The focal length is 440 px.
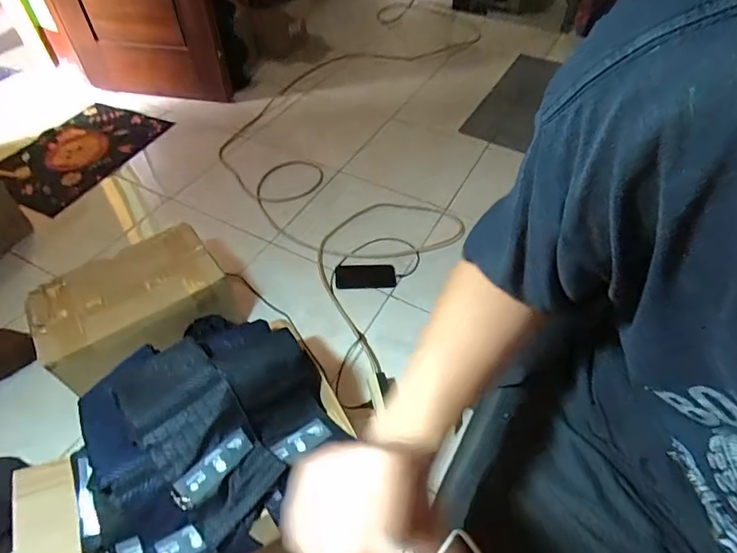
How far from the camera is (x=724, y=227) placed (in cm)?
18.7

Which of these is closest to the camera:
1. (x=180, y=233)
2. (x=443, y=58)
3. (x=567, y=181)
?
(x=567, y=181)

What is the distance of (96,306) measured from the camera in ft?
3.078

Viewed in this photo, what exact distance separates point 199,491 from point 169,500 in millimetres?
41

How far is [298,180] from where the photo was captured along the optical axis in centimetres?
144.1

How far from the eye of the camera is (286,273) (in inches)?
47.95

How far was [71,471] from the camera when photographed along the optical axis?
66.4 centimetres

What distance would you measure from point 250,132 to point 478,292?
143.6 cm

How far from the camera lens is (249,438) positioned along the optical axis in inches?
26.69

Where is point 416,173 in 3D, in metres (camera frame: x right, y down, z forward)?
(0.181, -0.389, 1.679)

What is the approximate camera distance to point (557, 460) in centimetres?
39.4

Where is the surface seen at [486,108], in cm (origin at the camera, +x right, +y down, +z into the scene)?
(46.2, -66.1, 174.4)

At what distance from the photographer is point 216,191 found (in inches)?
57.39

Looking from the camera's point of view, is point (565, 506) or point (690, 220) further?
point (565, 506)

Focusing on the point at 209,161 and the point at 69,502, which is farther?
the point at 209,161

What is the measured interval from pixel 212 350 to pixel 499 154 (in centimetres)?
133.2

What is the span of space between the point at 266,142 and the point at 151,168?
0.502m

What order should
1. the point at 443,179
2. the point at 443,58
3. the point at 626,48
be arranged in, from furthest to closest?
the point at 443,58
the point at 443,179
the point at 626,48

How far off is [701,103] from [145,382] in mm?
720

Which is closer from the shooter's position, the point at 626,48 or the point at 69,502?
the point at 626,48

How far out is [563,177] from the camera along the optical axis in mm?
227

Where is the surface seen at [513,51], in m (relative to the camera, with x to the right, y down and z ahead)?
(0.735, -1.140, 2.251)

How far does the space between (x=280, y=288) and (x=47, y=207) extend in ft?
2.749
